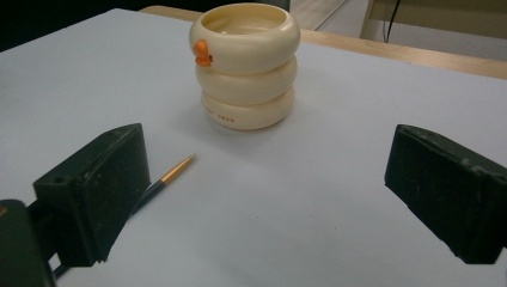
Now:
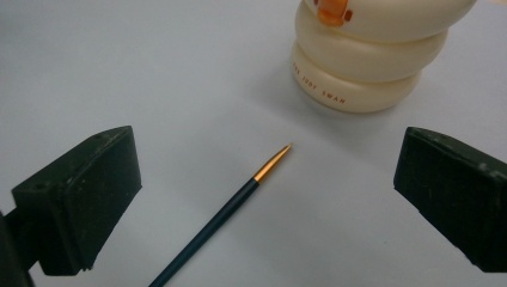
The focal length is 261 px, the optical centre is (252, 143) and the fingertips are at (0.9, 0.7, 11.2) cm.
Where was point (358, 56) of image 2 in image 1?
[229, 85]
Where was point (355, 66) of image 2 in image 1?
[231, 92]
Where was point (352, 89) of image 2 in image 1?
[236, 110]
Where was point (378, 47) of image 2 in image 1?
[242, 78]
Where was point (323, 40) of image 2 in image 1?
[206, 77]
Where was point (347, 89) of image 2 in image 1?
[233, 111]
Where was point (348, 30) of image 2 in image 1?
[216, 68]
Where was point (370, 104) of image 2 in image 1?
[253, 121]
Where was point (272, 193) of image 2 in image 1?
[175, 190]
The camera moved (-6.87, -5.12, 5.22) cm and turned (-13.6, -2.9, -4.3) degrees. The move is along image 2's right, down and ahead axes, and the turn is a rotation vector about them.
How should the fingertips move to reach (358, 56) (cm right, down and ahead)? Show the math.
Same point in image 1: (229, 85)
Lens distortion: small
Corrected for the turn = (229, 85) rotated by (13.6, 2.9, 4.3) degrees = (248, 14)
Shift in x = 248 - 358 = -110 px
Pixels from centre = 248 - 252 = -4 px
Depth = (focal length · move right - pixels from centre · move ahead) / shift = (261 · (-6.87) - (-4) · 5.22) / (-110) = (-1793.07 - (-20.88)) / (-110) = -1772.19 / (-110) = 16.1 cm
Right of the camera = (x - centre x) · depth / focal length = (358 - 252) · 16.1 / 261 = 6.5 cm
Down from the camera = (y - centre y) · depth / focal length = (56 - 143) · 16.1 / 261 = -5.4 cm
Offset = (right, down, depth) - fingertips = (6.5, -5.4, 16.1) - (0.9, 0.7, 11.2) = (5.6, -6.1, 4.9) cm
Between the fingers? no
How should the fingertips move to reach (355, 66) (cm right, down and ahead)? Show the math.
Same point in image 1: (231, 92)
Lens distortion: small
Corrected for the turn = (231, 92) rotated by (13.6, 2.9, 4.3) degrees = (250, 22)
Shift in x = 250 - 355 = -105 px
Pixels from centre = 250 - 252 = -2 px
Depth = (focal length · move right - pixels from centre · move ahead) / shift = (261 · (-6.87) - (-2) · 5.22) / (-105) = (-1793.07 - (-10.44)) / (-105) = -1782.63 / (-105) = 17.0 cm
Right of the camera = (x - centre x) · depth / focal length = (355 - 252) · 17.0 / 261 = 6.7 cm
Down from the camera = (y - centre y) · depth / focal length = (66 - 143) · 17.0 / 261 = -5.0 cm
Offset = (right, down, depth) - fingertips = (6.7, -5.0, 17.0) - (0.9, 0.7, 11.2) = (5.8, -5.7, 5.8) cm
Between the fingers? no
